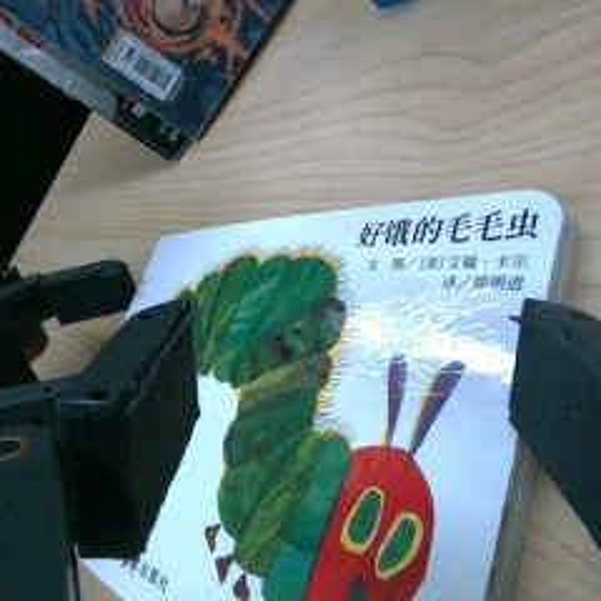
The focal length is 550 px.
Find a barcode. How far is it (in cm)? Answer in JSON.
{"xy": [131, 56], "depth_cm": 29.4}
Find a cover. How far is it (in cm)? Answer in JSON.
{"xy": [344, 494], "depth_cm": 10.8}
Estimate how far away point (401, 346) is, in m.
0.118
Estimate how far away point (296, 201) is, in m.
0.215
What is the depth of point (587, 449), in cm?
7.2
